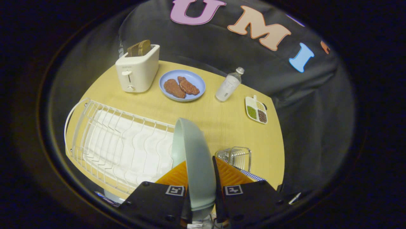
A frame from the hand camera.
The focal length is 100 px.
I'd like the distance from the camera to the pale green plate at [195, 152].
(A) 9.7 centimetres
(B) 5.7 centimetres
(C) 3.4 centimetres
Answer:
(A) 9.7 centimetres
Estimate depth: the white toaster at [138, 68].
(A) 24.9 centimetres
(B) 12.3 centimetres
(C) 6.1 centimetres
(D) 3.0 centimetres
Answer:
(A) 24.9 centimetres
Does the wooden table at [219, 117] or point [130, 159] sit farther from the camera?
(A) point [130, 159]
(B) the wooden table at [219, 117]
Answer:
(B) the wooden table at [219, 117]
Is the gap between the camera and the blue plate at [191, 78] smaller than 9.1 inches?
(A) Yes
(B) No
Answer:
(B) No
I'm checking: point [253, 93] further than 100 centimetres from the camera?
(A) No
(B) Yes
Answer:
(A) No
